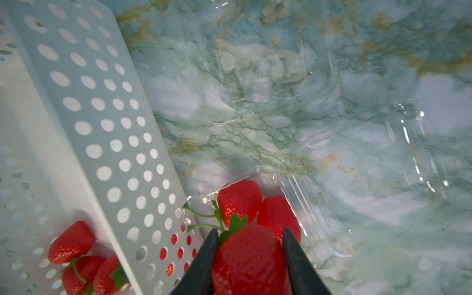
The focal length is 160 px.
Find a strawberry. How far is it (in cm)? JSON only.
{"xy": [72, 244], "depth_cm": 20.8}
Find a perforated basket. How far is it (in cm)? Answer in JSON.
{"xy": [86, 163], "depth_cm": 10.4}
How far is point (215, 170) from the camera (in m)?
0.172
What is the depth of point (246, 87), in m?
0.151
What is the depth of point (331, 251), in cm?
16.7
